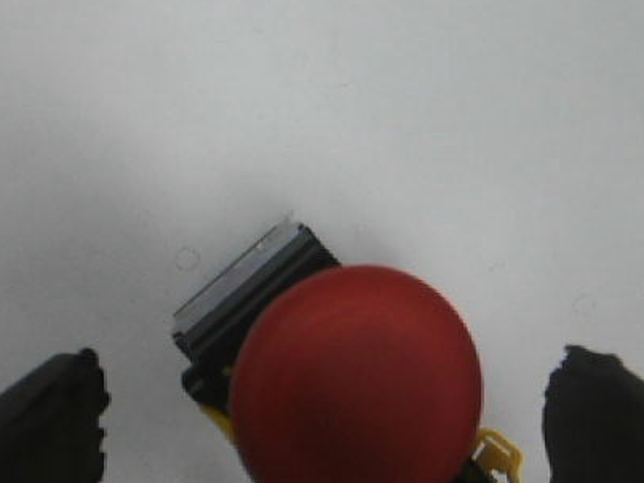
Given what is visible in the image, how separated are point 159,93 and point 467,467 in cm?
10.5

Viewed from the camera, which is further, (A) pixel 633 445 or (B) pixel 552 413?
(B) pixel 552 413

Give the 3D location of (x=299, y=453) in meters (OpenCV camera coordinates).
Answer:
(-0.003, 0.030, 0.112)

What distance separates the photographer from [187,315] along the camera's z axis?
168 millimetres

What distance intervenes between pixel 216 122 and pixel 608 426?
0.11 meters

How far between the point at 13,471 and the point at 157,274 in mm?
92

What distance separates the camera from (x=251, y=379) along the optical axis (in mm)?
112

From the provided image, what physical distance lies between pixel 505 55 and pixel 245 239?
0.267 ft

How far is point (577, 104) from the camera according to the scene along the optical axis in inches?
8.07

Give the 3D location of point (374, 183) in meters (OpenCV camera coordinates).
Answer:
(0.013, -0.014, 0.192)

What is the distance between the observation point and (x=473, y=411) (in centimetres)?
12.0

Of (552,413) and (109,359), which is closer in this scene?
(552,413)

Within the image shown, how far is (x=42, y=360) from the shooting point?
17.4 cm

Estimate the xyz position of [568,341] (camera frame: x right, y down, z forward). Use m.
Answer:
(0.065, 0.026, 0.208)

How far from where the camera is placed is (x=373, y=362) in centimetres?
11.4

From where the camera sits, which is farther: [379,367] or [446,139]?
[446,139]

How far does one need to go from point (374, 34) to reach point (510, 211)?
0.06 m

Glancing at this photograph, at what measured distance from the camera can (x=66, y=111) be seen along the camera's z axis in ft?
0.56

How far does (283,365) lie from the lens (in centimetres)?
11.1

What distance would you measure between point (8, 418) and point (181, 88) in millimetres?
100

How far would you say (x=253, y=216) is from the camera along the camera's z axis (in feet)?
0.60

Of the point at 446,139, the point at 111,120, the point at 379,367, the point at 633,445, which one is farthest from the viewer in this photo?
the point at 446,139

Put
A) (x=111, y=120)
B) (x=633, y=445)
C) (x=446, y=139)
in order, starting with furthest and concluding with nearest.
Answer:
1. (x=446, y=139)
2. (x=111, y=120)
3. (x=633, y=445)
